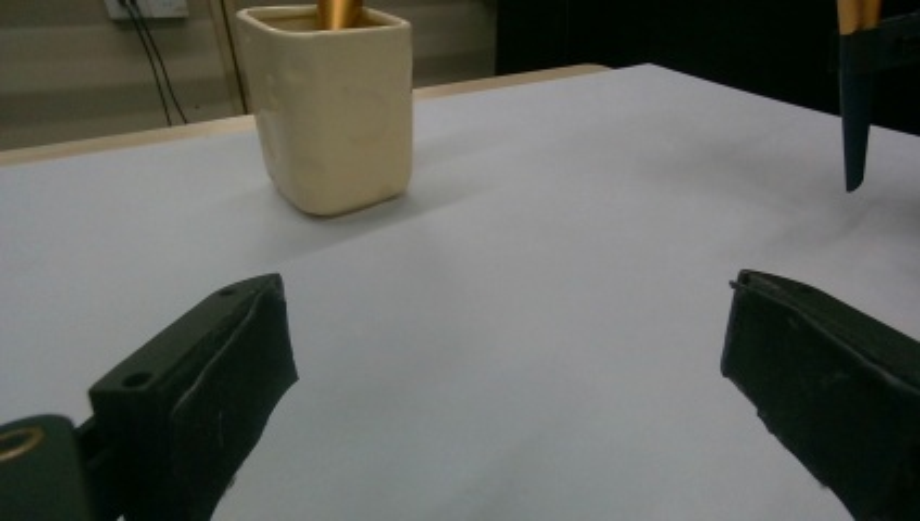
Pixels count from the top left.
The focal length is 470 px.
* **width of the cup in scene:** 94 mm.
